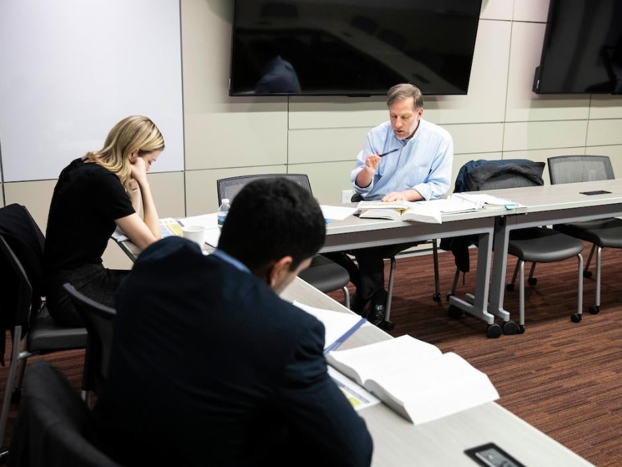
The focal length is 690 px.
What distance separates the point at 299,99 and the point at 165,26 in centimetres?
106

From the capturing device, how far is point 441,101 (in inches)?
213

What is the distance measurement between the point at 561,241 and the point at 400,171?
3.60 feet

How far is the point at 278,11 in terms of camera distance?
4.51 metres

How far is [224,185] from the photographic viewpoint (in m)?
3.66

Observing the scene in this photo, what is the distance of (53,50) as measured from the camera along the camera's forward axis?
4069mm

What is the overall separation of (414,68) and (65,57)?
2.49 m

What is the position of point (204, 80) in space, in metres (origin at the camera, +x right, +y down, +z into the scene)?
(-0.70, -1.01, 4.55)

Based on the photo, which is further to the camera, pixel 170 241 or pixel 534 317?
pixel 534 317

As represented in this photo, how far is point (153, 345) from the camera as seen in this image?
1199mm

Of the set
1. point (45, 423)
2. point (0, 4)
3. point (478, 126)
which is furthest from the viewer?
point (478, 126)

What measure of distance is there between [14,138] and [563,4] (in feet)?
14.1

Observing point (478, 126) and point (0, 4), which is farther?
point (478, 126)

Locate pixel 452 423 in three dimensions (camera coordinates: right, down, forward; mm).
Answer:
(324, 434, 1562)

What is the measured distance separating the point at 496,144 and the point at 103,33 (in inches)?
127

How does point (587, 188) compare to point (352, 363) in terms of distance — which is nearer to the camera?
point (352, 363)

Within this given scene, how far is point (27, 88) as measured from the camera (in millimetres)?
4056

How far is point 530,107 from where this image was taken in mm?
5805

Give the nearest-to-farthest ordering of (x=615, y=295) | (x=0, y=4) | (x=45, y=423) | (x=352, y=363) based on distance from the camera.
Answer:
(x=45, y=423)
(x=352, y=363)
(x=0, y=4)
(x=615, y=295)

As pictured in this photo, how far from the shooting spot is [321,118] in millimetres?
4984

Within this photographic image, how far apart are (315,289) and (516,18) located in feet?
13.2

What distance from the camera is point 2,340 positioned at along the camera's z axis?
8.57 feet

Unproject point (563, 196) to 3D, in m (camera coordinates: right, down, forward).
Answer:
(1.53, -0.23, 4.12)
